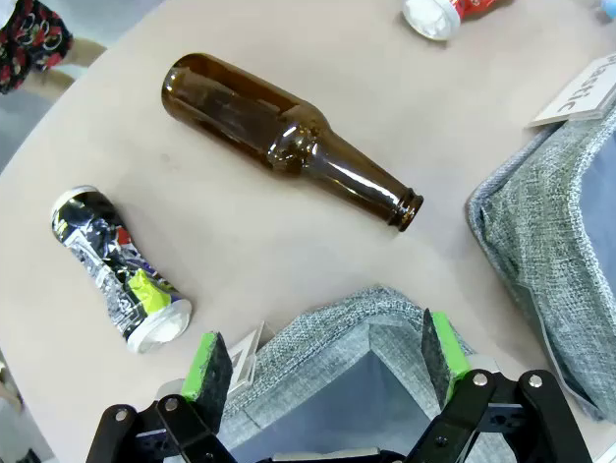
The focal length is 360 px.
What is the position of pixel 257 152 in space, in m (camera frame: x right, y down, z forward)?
(-0.031, -0.048, 0.213)

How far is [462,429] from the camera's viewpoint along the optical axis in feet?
0.221

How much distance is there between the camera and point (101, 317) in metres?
0.262

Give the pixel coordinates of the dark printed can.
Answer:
(116, 265)

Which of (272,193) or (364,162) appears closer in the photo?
(364,162)

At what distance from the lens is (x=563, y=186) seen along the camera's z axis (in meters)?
0.131

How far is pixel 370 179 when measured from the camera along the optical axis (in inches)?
8.08

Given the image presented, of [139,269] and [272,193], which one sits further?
[272,193]

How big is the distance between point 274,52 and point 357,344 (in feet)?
0.759

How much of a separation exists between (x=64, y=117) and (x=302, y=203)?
0.268 m

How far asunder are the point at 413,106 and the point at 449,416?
0.224 m

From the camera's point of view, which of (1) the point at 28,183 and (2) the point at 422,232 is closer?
(2) the point at 422,232

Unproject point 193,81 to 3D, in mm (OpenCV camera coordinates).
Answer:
(-78, -102, 218)

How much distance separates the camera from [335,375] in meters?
0.228

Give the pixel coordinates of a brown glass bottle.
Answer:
(289, 143)

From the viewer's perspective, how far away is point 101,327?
0.856 feet

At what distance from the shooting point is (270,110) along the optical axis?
20.7cm

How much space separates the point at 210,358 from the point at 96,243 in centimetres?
16.2

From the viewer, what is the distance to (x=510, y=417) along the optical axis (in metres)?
0.079
